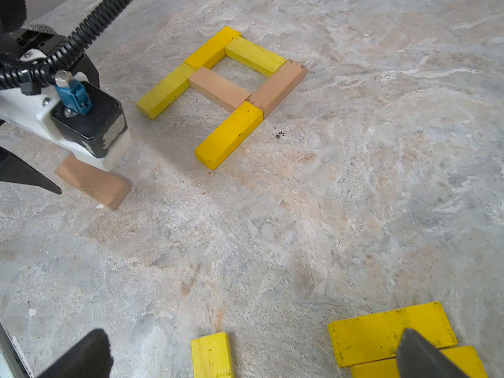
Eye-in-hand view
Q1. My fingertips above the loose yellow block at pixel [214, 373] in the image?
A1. Yes.

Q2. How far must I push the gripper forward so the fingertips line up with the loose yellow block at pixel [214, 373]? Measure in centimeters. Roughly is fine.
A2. 8 centimeters.

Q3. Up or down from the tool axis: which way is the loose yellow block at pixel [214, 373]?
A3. Move the gripper down.

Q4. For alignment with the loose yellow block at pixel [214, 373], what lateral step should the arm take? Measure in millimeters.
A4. I'd say 27 millimeters left.

